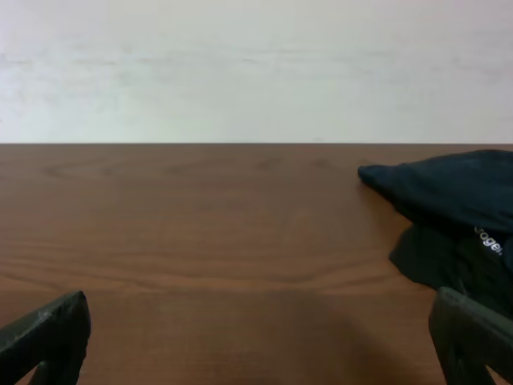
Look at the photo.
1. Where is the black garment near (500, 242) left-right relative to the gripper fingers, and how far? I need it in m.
0.222 m to the right
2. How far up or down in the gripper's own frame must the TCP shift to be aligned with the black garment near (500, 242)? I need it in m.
0.102 m down
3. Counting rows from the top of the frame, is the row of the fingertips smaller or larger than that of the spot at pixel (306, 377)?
smaller
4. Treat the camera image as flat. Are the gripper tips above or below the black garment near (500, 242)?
below
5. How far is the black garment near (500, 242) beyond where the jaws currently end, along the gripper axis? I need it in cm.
19.6 cm
